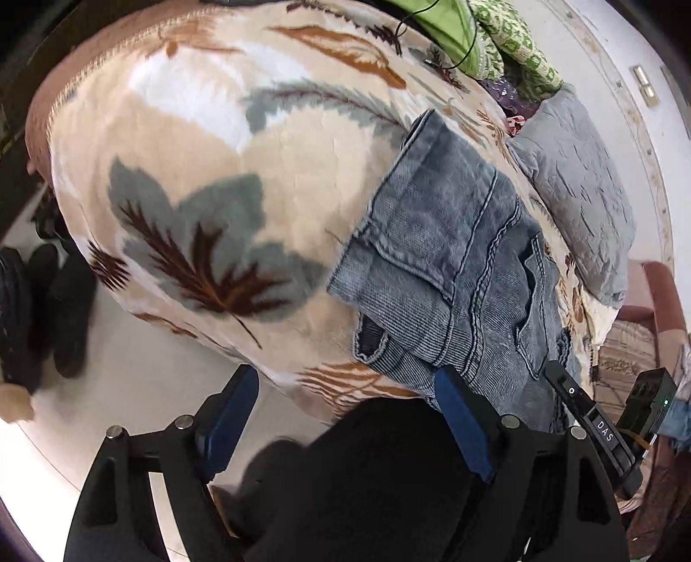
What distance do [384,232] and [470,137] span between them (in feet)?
0.944

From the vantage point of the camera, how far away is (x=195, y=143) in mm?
109

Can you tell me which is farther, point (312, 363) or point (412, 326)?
point (312, 363)

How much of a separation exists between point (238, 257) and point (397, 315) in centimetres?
8.6

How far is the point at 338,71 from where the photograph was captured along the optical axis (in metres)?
0.168

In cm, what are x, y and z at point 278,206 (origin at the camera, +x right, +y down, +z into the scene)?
(-3.4, -4.7, 13.0)

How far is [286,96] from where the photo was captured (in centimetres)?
13.5

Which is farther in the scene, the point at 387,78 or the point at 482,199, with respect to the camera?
the point at 387,78

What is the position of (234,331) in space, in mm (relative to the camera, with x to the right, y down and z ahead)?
(-80, 25, 181)

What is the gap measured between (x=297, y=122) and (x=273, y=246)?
0.271 ft

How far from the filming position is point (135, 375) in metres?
0.406

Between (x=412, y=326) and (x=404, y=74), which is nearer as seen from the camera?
(x=412, y=326)

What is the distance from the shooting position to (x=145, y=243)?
5.15 inches

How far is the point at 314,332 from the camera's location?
152 mm

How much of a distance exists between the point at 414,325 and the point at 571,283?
68.1cm

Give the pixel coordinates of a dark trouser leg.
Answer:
(367, 476)

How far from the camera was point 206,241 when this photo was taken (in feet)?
0.406

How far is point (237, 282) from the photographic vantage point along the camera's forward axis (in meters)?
0.136

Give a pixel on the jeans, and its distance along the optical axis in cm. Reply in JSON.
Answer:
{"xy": [454, 260], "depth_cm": 14.5}
